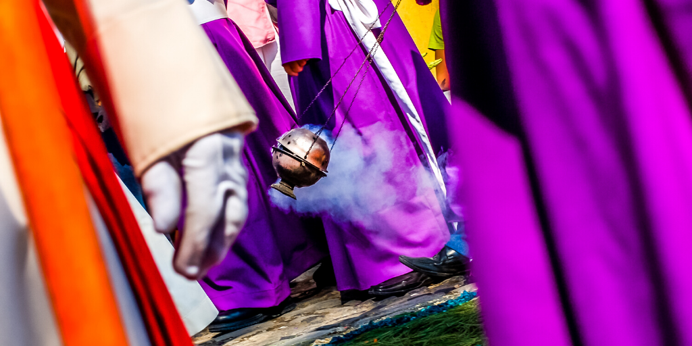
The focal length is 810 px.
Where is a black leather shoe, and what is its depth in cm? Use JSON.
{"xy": [248, 316], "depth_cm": 239.9}
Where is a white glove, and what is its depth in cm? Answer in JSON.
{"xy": [203, 199], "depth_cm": 110.0}
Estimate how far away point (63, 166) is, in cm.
114.4
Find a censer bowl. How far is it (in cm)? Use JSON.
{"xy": [299, 161], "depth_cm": 213.4}
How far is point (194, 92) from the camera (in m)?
1.118
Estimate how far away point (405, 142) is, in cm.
243.2
